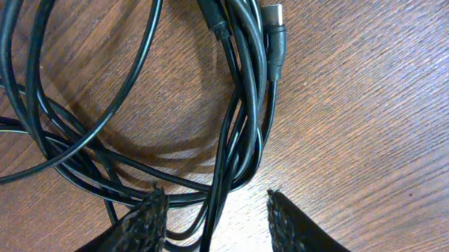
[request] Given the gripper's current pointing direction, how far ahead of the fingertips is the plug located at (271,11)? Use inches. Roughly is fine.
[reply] 1 in
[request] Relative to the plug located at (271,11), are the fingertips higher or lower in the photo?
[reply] lower
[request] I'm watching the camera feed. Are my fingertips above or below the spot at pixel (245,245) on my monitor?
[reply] above
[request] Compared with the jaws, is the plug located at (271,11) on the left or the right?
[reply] right
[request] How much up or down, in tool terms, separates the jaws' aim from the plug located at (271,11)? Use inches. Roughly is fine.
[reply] up 3 in
